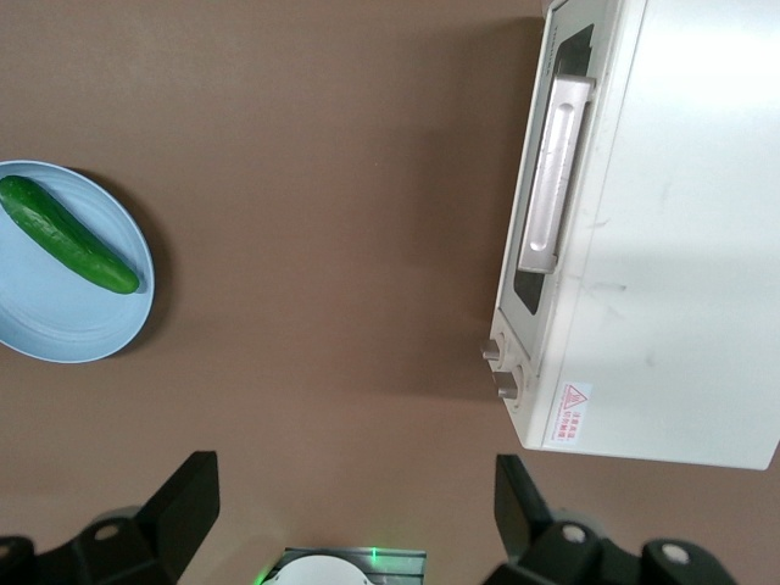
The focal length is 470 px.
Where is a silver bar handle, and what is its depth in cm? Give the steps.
Position in the image: (569, 92)
Opposite edges: (532, 271), (575, 76)
Apparent size = sqrt((575 - 532)^2 + (271 - 76)^2) = 200 px
Physical size: about 13.2 cm
Distance = focal length * physical size / apparent size = 470 * 13.2 / 200 = 31.0 cm
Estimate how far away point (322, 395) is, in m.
0.579
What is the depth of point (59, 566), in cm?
9.1
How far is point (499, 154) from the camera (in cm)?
49.6
